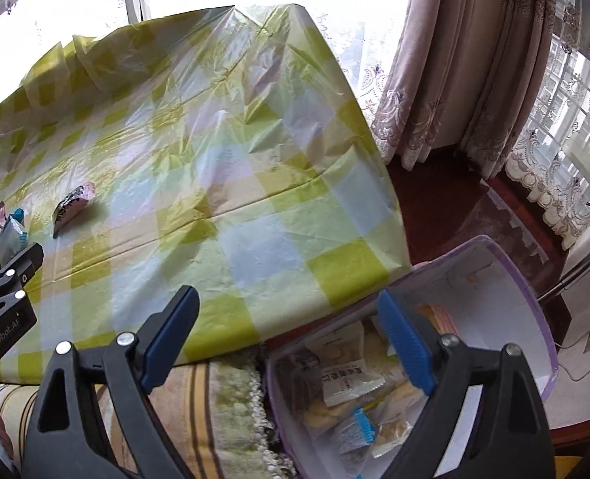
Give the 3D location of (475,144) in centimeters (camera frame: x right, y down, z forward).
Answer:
(109.3, -54.4, 111.9)

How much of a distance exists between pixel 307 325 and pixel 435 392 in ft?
0.459

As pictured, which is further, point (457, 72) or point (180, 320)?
point (457, 72)

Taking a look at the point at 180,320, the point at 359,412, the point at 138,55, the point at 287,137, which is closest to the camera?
the point at 180,320

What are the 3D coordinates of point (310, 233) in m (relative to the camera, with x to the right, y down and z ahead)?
(0.013, -0.005, 0.213)

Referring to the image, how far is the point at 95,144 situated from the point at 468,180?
1.813m

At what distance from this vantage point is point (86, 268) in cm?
18.0

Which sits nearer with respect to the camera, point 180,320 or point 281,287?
point 180,320

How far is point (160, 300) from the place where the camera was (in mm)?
173

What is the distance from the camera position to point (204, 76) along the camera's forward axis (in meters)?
0.335

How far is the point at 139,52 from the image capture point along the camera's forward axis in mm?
353

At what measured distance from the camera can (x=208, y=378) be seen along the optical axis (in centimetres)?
14.7

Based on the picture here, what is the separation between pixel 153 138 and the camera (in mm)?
290

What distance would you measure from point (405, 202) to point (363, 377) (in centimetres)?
111.5

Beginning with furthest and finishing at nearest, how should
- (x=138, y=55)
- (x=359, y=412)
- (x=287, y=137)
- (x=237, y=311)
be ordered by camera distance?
1. (x=138, y=55)
2. (x=287, y=137)
3. (x=359, y=412)
4. (x=237, y=311)

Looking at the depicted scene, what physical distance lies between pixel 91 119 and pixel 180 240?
1.440 ft

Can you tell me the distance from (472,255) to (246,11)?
55.0 centimetres

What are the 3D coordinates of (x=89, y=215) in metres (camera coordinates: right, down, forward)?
(-0.237, -0.022, 0.214)

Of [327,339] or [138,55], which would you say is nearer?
[327,339]

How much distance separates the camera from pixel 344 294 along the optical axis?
18.6 centimetres

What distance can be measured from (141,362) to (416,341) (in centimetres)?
9.1

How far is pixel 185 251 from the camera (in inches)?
7.76

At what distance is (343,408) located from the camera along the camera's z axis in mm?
211
